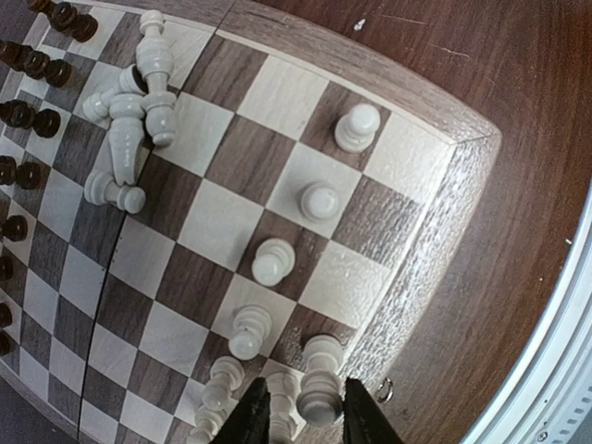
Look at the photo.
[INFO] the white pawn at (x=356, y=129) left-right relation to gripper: Right
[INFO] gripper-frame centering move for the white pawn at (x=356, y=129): Right: 2 cm and up: 8 cm
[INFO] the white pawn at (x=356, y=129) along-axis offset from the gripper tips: 4 cm
